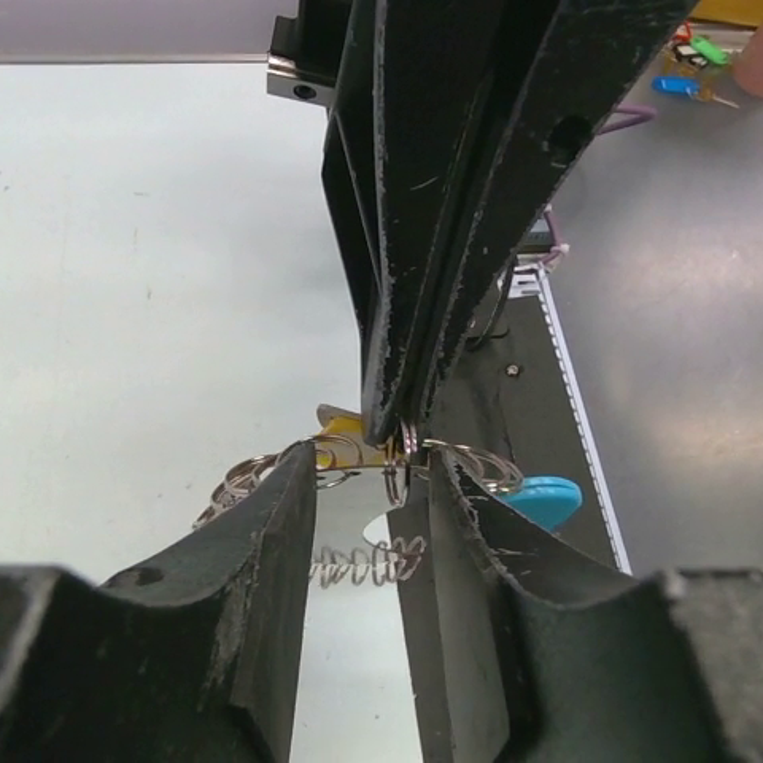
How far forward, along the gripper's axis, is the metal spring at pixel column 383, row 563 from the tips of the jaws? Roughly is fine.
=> 97 millimetres
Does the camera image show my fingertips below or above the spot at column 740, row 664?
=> above
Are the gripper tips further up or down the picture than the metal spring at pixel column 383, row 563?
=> up
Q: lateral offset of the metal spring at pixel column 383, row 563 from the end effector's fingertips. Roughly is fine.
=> 7 millimetres to the right
